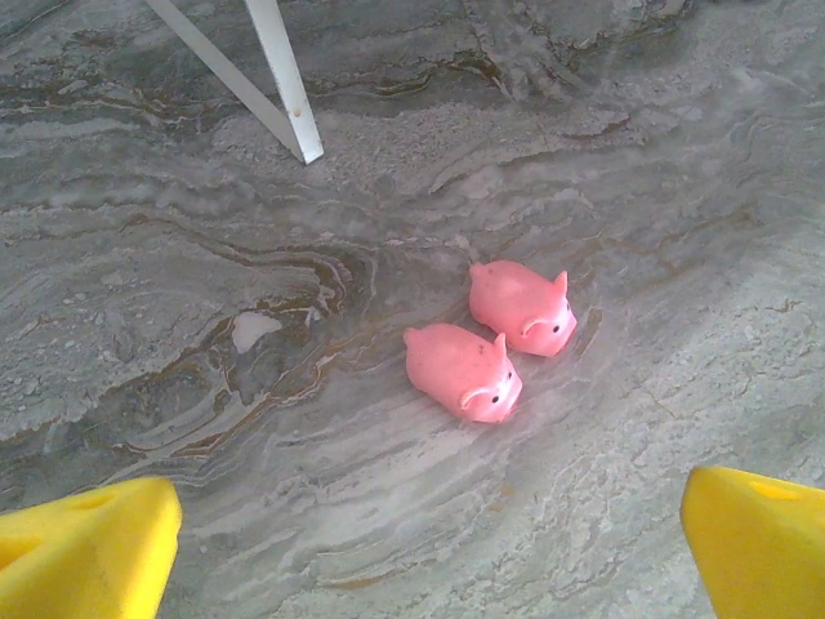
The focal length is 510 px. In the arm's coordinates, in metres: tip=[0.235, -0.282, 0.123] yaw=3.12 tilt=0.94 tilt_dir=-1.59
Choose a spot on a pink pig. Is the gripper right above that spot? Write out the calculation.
Pink pig: at (462, 370)
Going straight down, the gripper lands at: (427, 540)
Offset right in the picture ≈ 0.014 m
Offset up in the picture ≈ 0.056 m
Picture right, in the arm's axes = (cos(yaw), sin(yaw)) = (cos(3.12), sin(3.12)) = (-1.000, 0.022)
Picture up, in the arm's axes = (-sin(yaw), cos(yaw)) = (-0.022, -1.000)
Move = offset right × picture right + offset up × picture up = 0.014 × (-1.000, 0.022) + 0.056 × (-0.022, -1.000) = (-0.015, -0.056) m
New position = tip + move = (0.235, -0.282) + (-0.015, -0.056) = (0.220, -0.338) m
Distance to move = √((-0.015)² + (-0.056)²) = 0.058 m
Lined up (within 0.02 m)? 0.058 ≥ 0.02, so no
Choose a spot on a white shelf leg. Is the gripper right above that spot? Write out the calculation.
White shelf leg: at (297, 129)
Going straight down, the gripper lands at: (427, 540)
Offset right in the picture ≈ -0.061 m
Offset up in the picture ≈ 0.176 m
Picture right, in the arm's axes = (cos(yaw), sin(yaw)) = (cos(3.12), sin(3.12)) = (-1.000, 0.022)
Picture up, in the arm's axes = (-sin(yaw), cos(yaw)) = (-0.022, -1.000)
Move = offset right × picture right + offset up × picture up = -0.061 × (-1.000, 0.022) + 0.176 × (-0.022, -1.000) = (0.057, -0.177) m
New position = tip + move = (0.235, -0.282) + (0.057, -0.177) = (0.292, -0.459) m
Distance to move = √(0.057² + (-0.177)²) = 0.186 m
Lined up (within 0.02 m)? 0.186 ≥ 0.02, so no
